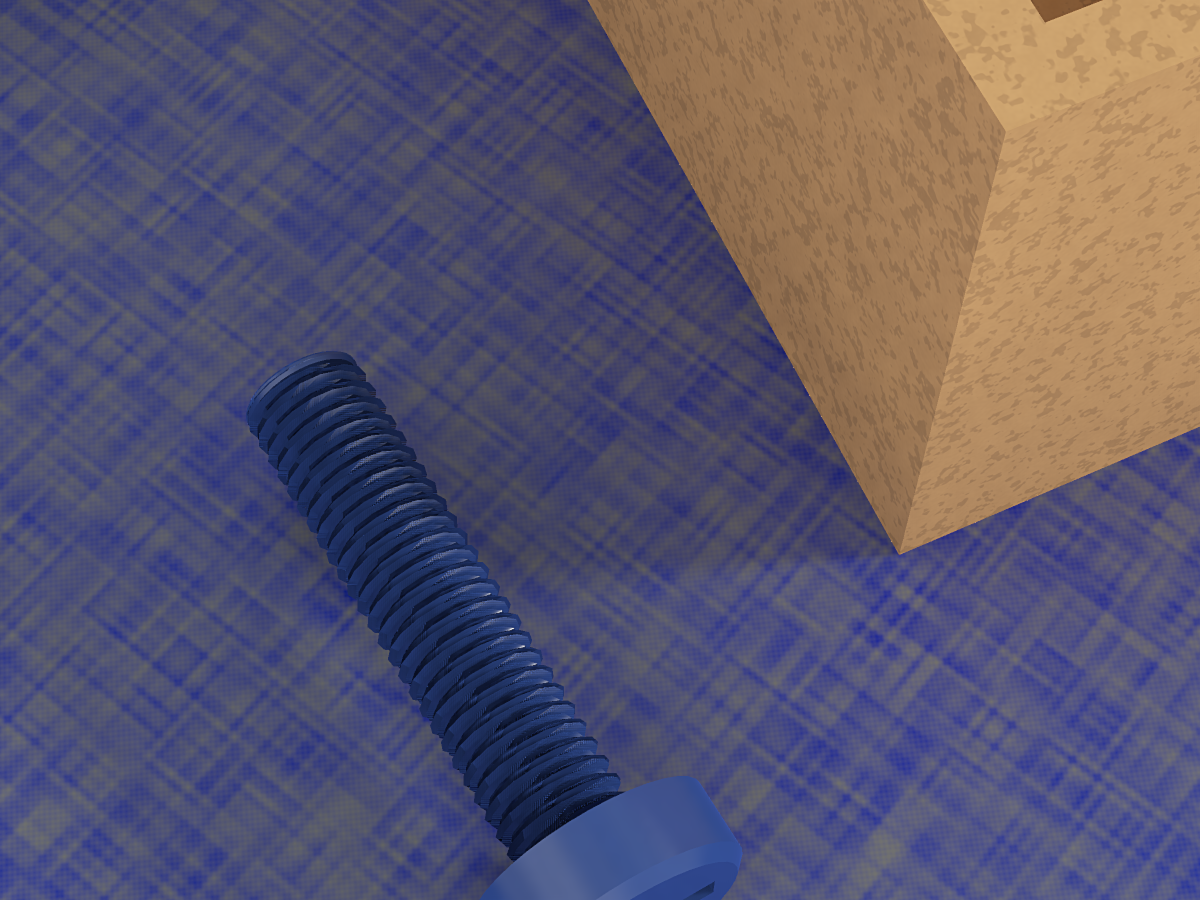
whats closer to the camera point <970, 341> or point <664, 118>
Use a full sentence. Looking at point <970, 341> and point <664, 118>, what sits nearer the lens is point <970, 341>.
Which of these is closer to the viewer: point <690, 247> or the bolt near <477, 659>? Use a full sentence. Of point <690, 247> and the bolt near <477, 659>, the shallower in depth is the bolt near <477, 659>.
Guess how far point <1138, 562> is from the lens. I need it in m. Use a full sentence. Relative to the camera, point <1138, 562> sits at a depth of 0.429 m.
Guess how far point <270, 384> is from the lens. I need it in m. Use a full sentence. Looking through the camera, point <270, 384> is about 0.412 m away.
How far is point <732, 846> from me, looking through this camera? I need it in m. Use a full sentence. The depth of point <732, 846> is 0.379 m.
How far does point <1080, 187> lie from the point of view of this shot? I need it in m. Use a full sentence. The z-distance from the camera to point <1080, 187> is 0.344 m.
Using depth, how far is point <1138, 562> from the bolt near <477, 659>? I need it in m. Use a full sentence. The distance of point <1138, 562> from the bolt near <477, 659> is about 0.110 m.
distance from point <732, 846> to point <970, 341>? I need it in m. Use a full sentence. The distance separating point <732, 846> and point <970, 341> is roughly 0.077 m.
